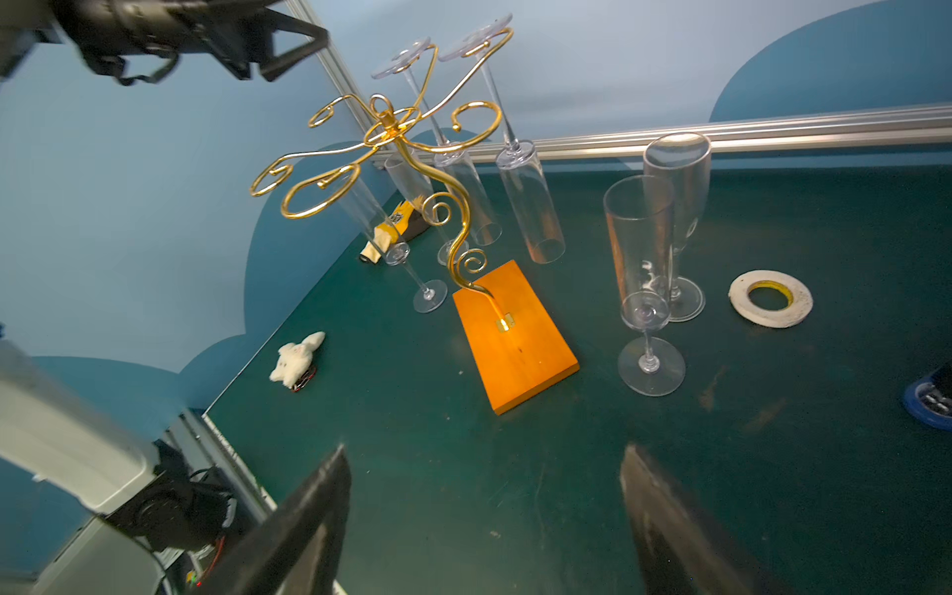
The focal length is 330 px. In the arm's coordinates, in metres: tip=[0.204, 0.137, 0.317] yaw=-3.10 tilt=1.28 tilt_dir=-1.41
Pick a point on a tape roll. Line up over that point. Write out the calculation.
Tape roll: pixel (778, 319)
Going straight down, the gripper lands at: (601, 577)
Offset right in the picture ≈ 0.242 m
Offset up in the picture ≈ 0.190 m
Picture right, in the arm's axes = (cos(yaw), sin(yaw)) = (cos(-3.10), sin(-3.10)) = (-0.999, -0.042)
Picture up, in the arm's axes = (-sin(yaw), cos(yaw)) = (0.042, -0.999)
Move = offset right · picture right + offset up · picture up = 0.242 · (-0.999, -0.042) + 0.190 · (0.042, -0.999) = (-0.234, -0.200) m
Goal = tip + move = (0.204, 0.137) + (-0.234, -0.200) = (-0.030, -0.063) m
Distance to move = √((-0.234)² + (-0.200)²) = 0.308 m
Lined up before moving (within 0.02 m)? 0.308 ≥ 0.02, so no
